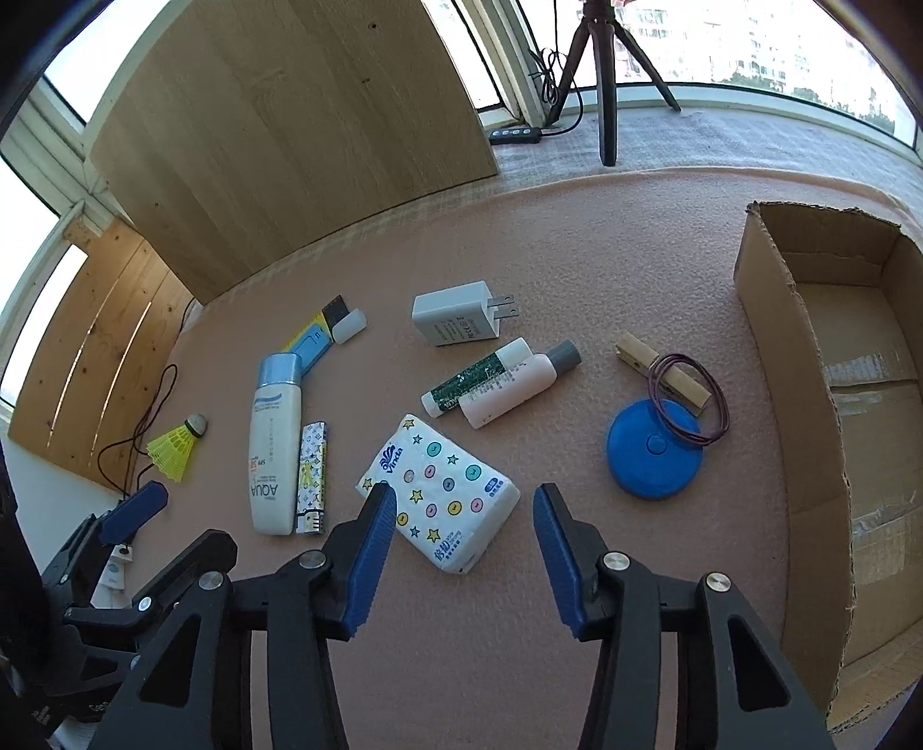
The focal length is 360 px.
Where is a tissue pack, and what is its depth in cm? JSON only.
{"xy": [444, 491], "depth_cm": 16.7}
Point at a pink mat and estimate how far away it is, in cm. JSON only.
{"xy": [576, 243], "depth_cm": 23.5}
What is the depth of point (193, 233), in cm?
37.8
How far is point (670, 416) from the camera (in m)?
0.151
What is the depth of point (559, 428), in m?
0.188
